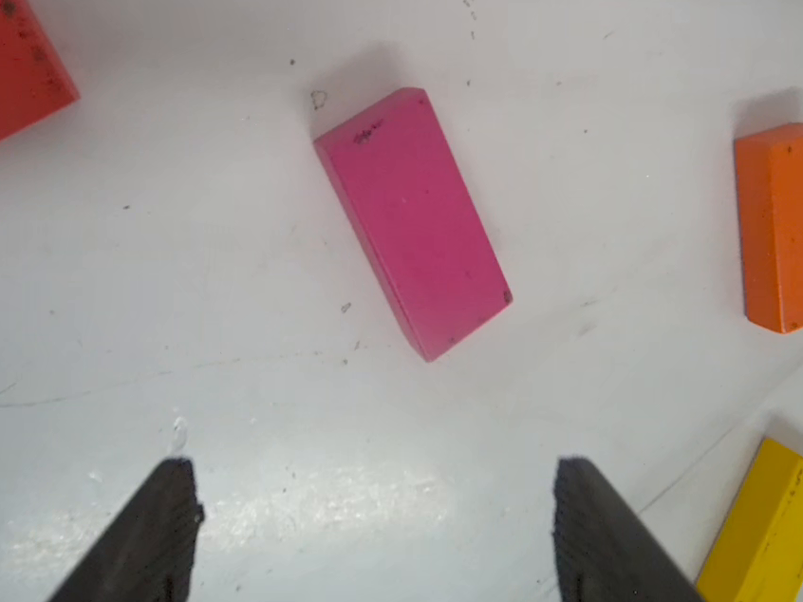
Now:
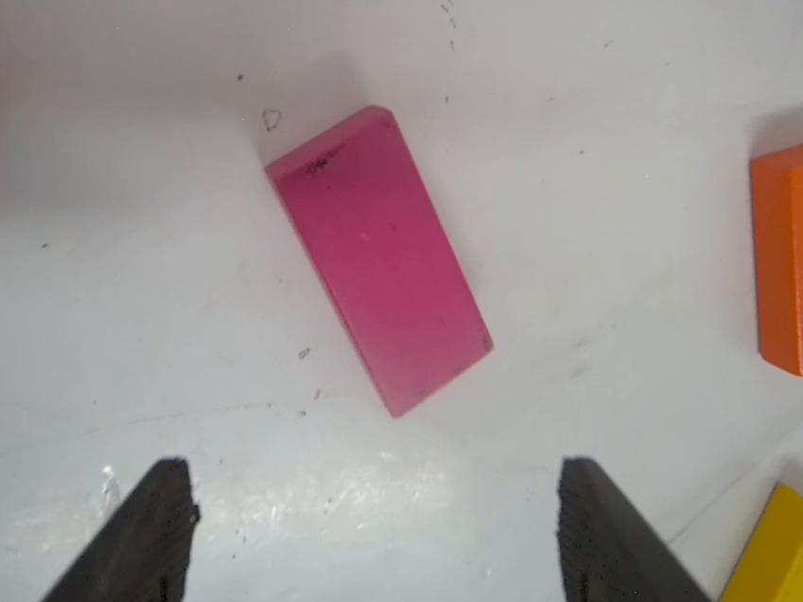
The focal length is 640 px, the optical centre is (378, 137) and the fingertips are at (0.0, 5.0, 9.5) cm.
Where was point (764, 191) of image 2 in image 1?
[747, 167]
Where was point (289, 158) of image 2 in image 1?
[335, 132]
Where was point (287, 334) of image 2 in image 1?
[331, 290]
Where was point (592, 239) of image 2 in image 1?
[597, 209]
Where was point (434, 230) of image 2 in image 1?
[461, 196]
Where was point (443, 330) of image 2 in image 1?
[469, 286]
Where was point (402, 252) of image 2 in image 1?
[434, 215]
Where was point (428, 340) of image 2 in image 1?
[455, 295]
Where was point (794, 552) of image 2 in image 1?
[780, 495]
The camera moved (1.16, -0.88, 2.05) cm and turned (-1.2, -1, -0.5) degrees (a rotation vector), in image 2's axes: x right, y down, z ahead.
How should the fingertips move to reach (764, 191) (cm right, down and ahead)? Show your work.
In image 1: (747, 167)
Lens distortion: small
Corrected for the turn = (747, 167) rotated by (1.2, 1, 0.5) degrees = (762, 157)
Disparity in y = 157 - 191 = -34 px
Pixels from centre = 157 - 137 = 20 px
Depth = (focal length * move down - pixels from centre * move ahead) / disparity = (640 * (-0.88) - 20 * 2.05) / (-34) = (-563.2 - 41) / (-34) = -604.2 / (-34) = 17.8 cm
Right of the camera = (x - centre x) * depth / focal length = (764 - 378) * 17.8 / 640 = 10.7 cm
Down from the camera = (y - centre y) * depth / focal length = (191 - 137) * 17.8 / 640 = 1.5 cm
Offset = (right, down, depth) - fingertips = (10.7, 1.5, 17.8) - (0.0, 5.0, 9.5) = (10.7, -3.5, 8.3) cm
Between the fingers? no
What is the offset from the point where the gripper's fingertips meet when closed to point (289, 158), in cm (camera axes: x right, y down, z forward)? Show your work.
In image 1: (335, 132)
Lens distortion: small
Corrected for the turn = (335, 132) rotated by (1.2, 1, 0.5) degrees = (346, 118)
Disparity in x = 346 - 289 = 57 px
Pixels from centre = 346 - 378 = -32 px
Depth = (focal length * move right - pixels from centre * move ahead) / disparity = (640 * 1.16 - (-32) * 2.05) / 57 = (742.4 - (-65.6)) / 57 = 808 / 57 = 14.2 cm
Right of the camera = (x - centre x) * depth / focal length = (289 - 378) * 14.2 / 640 = -2.0 cm
Down from the camera = (y - centre y) * depth / focal length = (158 - 137) * 14.2 / 640 = 0.5 cm
Offset = (right, down, depth) - fingertips = (-2.0, 0.5, 14.2) - (0.0, 5.0, 9.5) = (-2.0, -4.5, 4.7) cm
Between the fingers? no
